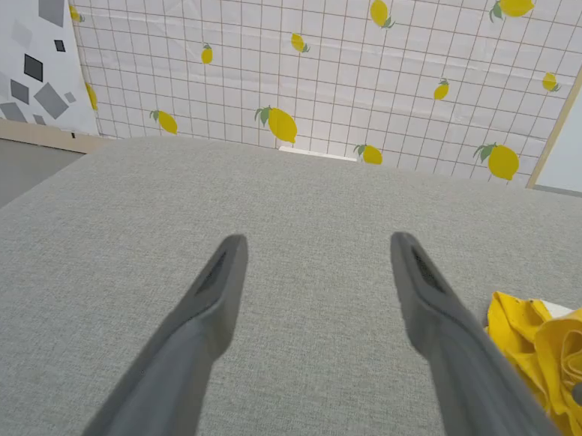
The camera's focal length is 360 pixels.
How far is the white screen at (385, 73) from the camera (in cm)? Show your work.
Actual size ≈ 126.2 cm
Endpoints: (83, 73), (578, 73)
Apparent size = 578 − 83 = 495 px
Distance from the camera = focal length × actual size / apparent size = 360 × 126.2 / 495 = 91.8 cm
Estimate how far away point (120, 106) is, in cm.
104.9
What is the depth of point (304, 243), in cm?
31.8
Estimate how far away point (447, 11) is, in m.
0.784
